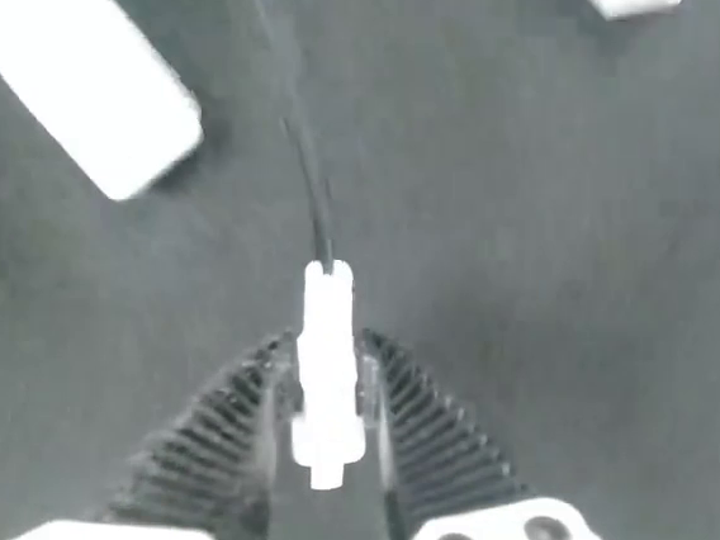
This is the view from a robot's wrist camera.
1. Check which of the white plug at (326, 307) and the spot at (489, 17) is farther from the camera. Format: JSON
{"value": "spot at (489, 17)"}
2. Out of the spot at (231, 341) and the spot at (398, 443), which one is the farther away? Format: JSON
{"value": "spot at (231, 341)"}
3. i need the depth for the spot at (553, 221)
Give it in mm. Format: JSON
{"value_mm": 179}
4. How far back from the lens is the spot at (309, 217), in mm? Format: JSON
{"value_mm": 173}
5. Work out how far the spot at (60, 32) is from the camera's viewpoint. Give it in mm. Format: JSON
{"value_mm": 143}
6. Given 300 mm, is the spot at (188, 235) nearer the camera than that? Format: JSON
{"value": true}
